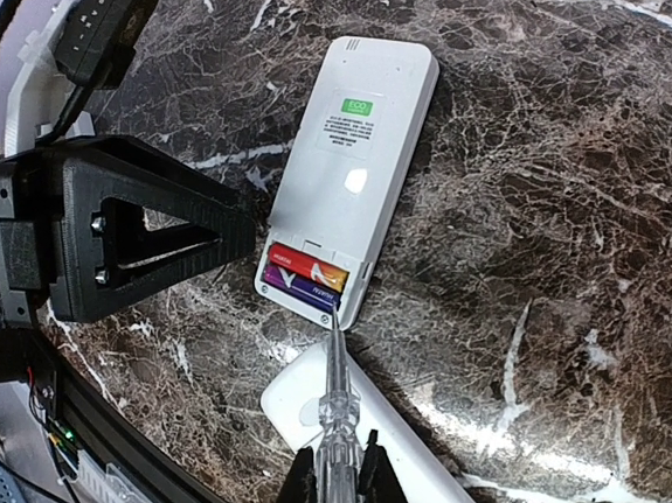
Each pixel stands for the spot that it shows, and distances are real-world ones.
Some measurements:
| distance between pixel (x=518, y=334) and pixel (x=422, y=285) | 47 mm |
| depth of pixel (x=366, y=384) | 169 mm |
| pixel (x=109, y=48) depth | 130 mm |
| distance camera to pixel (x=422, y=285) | 172 mm |
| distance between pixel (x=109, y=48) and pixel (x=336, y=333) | 145 mm |
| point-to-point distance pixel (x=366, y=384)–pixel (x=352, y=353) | 20 mm |
